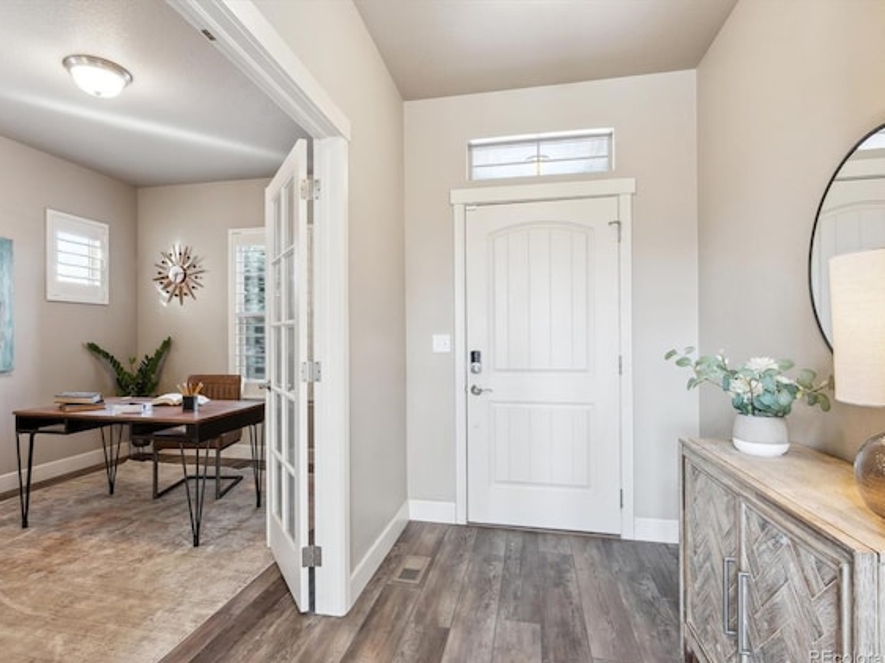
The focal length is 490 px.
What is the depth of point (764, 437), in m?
1.54
